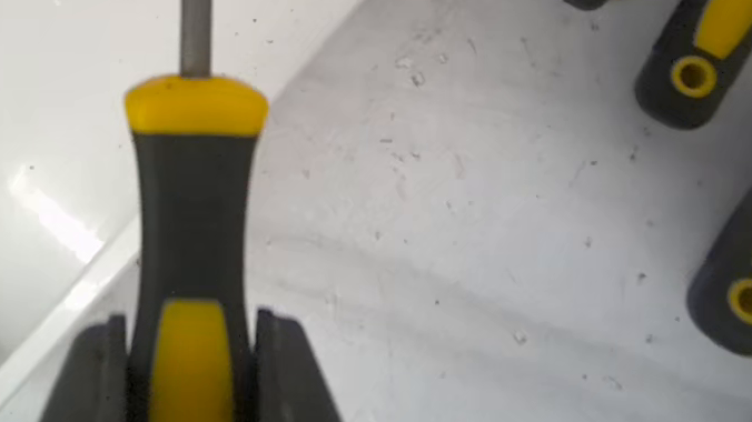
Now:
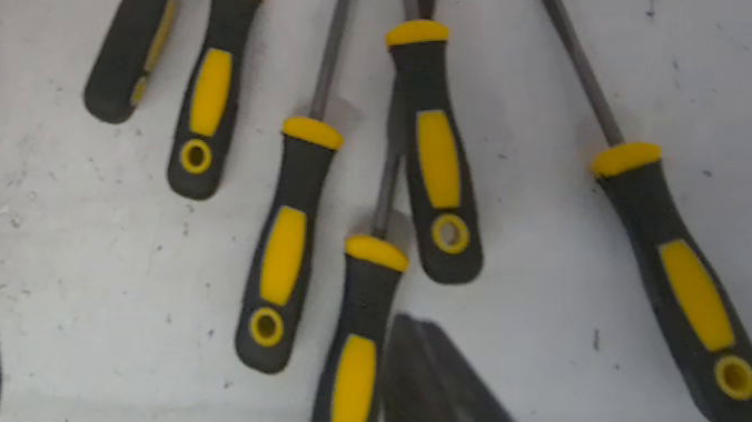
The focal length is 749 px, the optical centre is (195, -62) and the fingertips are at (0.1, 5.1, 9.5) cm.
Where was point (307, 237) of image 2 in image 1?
out of view
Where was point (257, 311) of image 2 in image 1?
[742, 280]
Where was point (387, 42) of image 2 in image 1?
out of view
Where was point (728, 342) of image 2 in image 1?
out of view
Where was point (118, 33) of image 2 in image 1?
out of view
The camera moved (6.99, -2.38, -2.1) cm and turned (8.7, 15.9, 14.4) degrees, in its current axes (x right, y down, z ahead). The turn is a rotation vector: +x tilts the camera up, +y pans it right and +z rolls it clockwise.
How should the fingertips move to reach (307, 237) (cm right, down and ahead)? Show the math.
Same point in image 1: out of view, so can't triangulate
Estimated depth ~ 20.3 cm
Right of the camera ~ 3.0 cm
Down from the camera ~ 7.6 cm
From the fingertips = (right, down, depth) - fingertips = (3.0, 7.6, 20.3) - (0.1, 5.1, 9.5) = (2.9, 2.5, 10.8) cm
Between the fingers? no
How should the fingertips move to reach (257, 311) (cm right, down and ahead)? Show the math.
Same point in image 1: (742, 280)
Lens distortion: small
Without the rotation = (742, 280) rotated by (-8.7, -15.9, -14.4) degrees = (566, 246)
Shift in x = 566 - 257 = 309 px
Pixels from centre = 566 - 195 = 371 px
Depth = (focal length * move right - pixels from centre * move ahead) / shift = (749 * 6.99 - 371 * (-2.1)) / 309 = (5235.51 - (-779.1)) / 309 = 6014.61 / 309 = 19.5 cm
Right of the camera ~ 1.6 cm
Down from the camera ~ 9.1 cm
From the fingertips = (right, down, depth) - fingertips = (1.6, 9.1, 19.5) - (0.1, 5.1, 9.5) = (1.5, 4.0, 10.0) cm
Between the fingers? no
